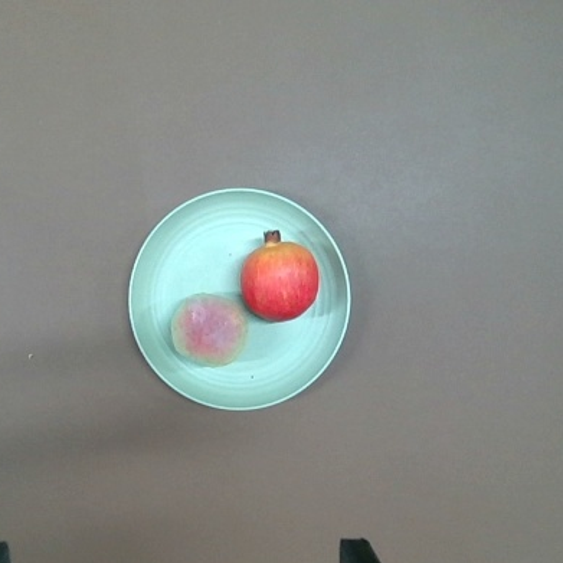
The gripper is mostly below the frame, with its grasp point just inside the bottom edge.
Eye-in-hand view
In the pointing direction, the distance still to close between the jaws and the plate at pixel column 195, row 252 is 43.2 cm.
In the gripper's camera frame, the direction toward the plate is up.
